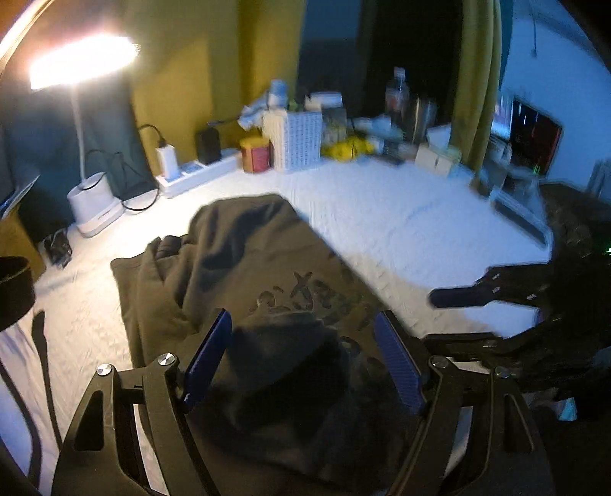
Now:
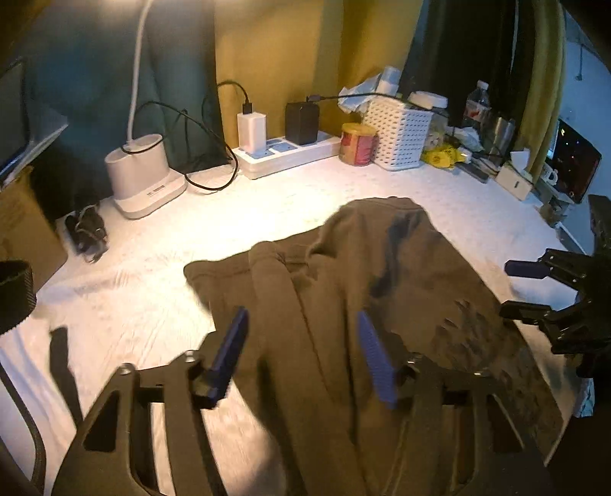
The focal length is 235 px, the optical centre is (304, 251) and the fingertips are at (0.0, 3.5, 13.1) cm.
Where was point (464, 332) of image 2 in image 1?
[291, 296]
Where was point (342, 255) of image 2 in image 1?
[197, 243]
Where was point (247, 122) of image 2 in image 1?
[160, 154]
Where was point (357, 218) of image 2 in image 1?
[210, 213]
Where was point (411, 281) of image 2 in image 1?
[253, 257]
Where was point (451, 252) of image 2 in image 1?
[305, 233]
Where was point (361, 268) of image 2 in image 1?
[202, 250]
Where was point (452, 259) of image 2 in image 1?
[302, 239]
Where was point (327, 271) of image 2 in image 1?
[187, 256]
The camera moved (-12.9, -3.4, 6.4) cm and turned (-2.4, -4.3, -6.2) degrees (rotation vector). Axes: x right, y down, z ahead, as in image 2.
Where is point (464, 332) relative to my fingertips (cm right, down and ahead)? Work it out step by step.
Same point in image 1: (291, 296)
Lens distortion: too large to triangulate
Depth ~ 15.3 cm
Right of the camera ~ 13.3 cm
Down from the camera ~ 6.7 cm
From the fingertips = (right, down, depth) - fingertips = (13.3, 6.7, 15.3) - (0.0, 3.5, 13.1) = (13.3, 3.2, 2.2) cm
If I closed now, would that point be between the fingertips? no
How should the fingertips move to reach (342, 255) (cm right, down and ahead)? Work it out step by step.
Same point in image 1: (197, 243)
Lens distortion: too large to triangulate
Depth ~ 18.5 cm
Right of the camera = (x - centre x) * depth / focal length = (342 - 304) * 18.5 / 235 = 3.0 cm
Down from the camera = (y - centre y) * depth / focal length = (255 - 251) * 18.5 / 235 = 0.3 cm
From the fingertips = (right, down, depth) - fingertips = (3.0, 0.3, 18.5) - (0.0, 3.5, 13.1) = (3.0, -3.2, 5.4) cm
If I closed now, would that point be between the fingertips? no
